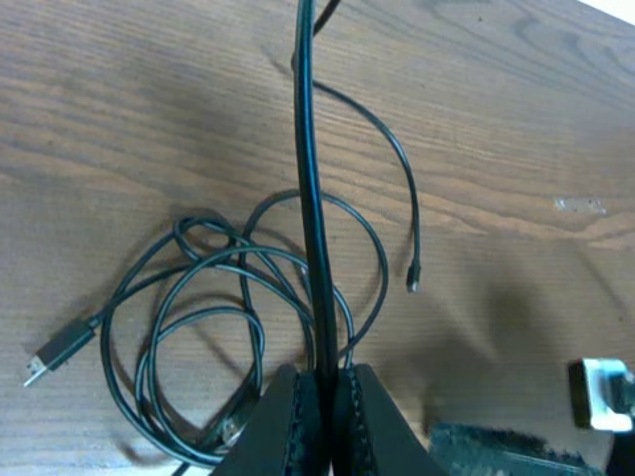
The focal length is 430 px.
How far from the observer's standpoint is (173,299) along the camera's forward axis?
27.8 centimetres

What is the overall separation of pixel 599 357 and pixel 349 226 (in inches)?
11.63

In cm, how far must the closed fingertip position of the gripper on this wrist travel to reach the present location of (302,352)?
21.4

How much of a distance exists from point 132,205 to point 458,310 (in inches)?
10.55

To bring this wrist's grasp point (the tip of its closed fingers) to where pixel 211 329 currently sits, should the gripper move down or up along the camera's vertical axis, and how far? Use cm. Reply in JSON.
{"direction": "down", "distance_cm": 2.7}

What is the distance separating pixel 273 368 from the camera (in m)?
0.293

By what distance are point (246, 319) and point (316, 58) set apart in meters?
0.228

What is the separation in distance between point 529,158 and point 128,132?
1.262 ft

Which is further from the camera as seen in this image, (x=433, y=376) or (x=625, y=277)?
(x=625, y=277)

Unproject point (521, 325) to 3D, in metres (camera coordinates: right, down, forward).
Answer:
(0.187, 0.081, 0.388)

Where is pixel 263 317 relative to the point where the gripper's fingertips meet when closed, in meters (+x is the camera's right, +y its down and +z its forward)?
(-0.038, 0.022, 0.204)

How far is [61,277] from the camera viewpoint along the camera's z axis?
0.843 feet

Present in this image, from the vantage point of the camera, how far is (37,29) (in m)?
0.286

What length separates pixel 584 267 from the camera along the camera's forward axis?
1.442 ft

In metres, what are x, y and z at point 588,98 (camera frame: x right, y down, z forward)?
(0.333, -0.172, 0.517)

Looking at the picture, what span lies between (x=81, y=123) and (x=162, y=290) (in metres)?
0.121

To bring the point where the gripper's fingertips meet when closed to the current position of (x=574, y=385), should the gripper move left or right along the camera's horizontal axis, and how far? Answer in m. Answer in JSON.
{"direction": "right", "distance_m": 0.158}

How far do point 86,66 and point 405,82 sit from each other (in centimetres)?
26.6

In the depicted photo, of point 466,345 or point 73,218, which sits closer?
point 73,218

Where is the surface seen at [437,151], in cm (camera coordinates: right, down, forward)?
(11.2, -8.1, 39.8)

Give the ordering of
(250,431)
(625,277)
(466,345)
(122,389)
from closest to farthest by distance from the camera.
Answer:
(250,431), (122,389), (466,345), (625,277)

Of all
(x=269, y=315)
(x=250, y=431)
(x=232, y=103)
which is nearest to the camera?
(x=250, y=431)

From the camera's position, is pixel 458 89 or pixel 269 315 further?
pixel 458 89

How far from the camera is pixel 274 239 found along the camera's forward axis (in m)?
0.315

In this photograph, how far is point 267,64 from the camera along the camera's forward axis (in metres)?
0.349

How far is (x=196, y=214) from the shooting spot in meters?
0.297

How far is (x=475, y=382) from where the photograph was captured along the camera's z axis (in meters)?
0.354
